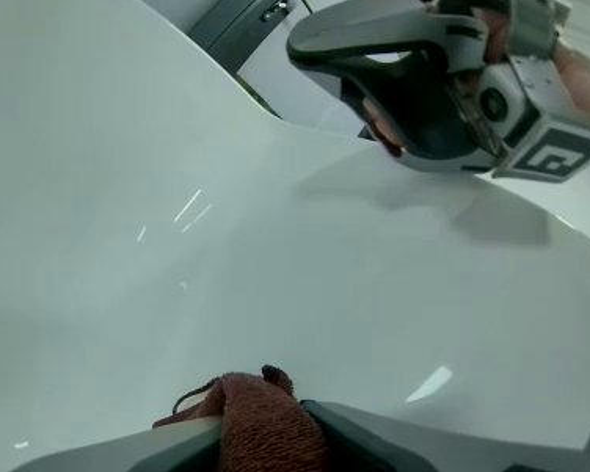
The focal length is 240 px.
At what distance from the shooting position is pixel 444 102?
0.400 feet

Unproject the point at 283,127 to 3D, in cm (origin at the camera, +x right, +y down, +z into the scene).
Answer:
(-1.2, -12.7, 27.7)

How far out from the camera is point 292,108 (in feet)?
2.856

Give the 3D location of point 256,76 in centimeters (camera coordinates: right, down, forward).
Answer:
(-11.3, -52.6, 73.2)

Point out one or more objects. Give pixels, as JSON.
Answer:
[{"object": "cloth", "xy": [267, 444]}, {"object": "smooth white wall", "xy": [85, 210]}]

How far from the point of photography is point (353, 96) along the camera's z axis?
0.494ft

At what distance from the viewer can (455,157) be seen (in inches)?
5.21

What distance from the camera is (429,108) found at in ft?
0.412

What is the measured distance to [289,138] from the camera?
0.880 ft

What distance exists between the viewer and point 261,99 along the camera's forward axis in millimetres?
778

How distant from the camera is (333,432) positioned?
0.069 metres
